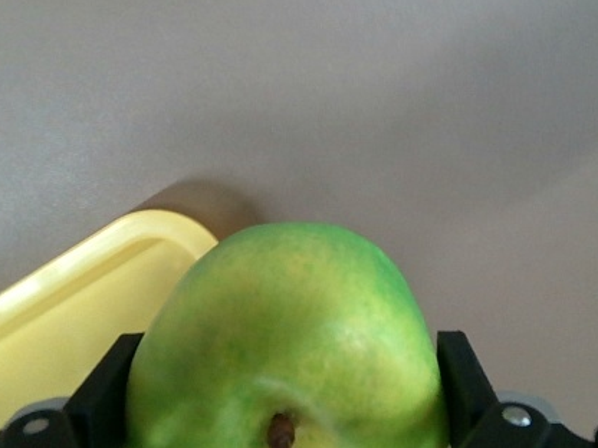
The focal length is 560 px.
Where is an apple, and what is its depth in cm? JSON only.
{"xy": [286, 365], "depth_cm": 12.4}
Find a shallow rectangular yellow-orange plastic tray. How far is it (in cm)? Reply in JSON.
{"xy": [25, 351], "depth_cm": 31.1}
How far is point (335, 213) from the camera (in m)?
0.30
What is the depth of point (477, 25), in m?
0.28
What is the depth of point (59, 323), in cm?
30.7
